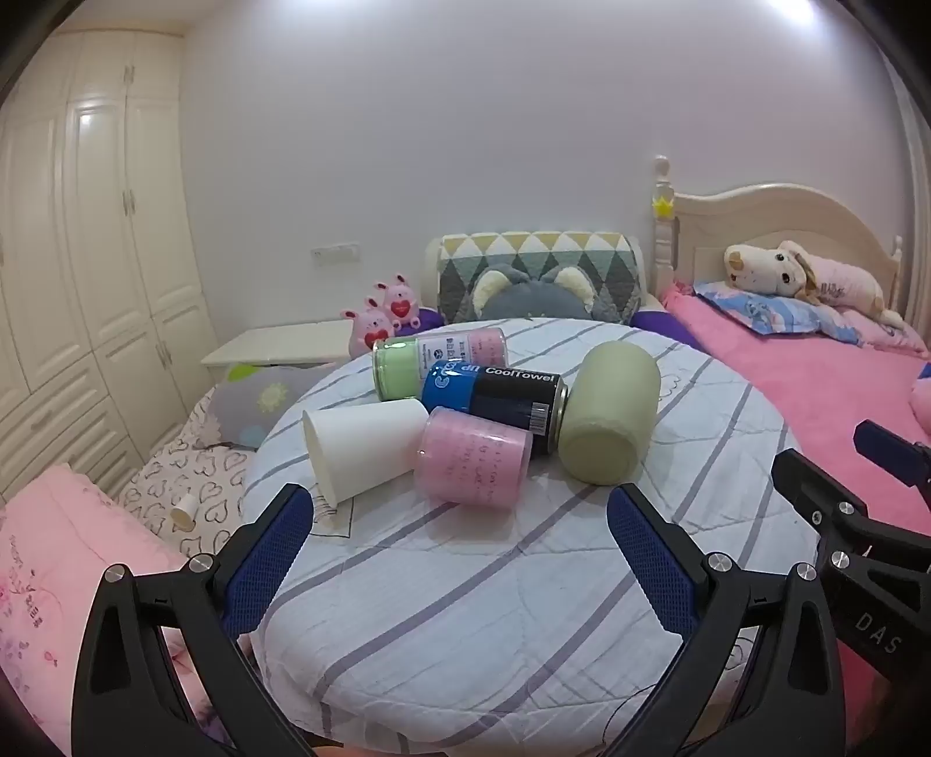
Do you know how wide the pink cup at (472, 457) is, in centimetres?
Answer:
6.7 centimetres
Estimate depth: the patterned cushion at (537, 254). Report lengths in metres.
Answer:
1.075 metres
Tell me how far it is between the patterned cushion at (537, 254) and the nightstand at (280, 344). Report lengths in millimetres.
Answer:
1054 millimetres
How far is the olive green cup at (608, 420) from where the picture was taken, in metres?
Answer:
0.218 metres
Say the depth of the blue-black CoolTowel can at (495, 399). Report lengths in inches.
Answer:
10.5 inches
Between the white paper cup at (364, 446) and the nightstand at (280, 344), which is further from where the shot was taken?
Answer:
the nightstand
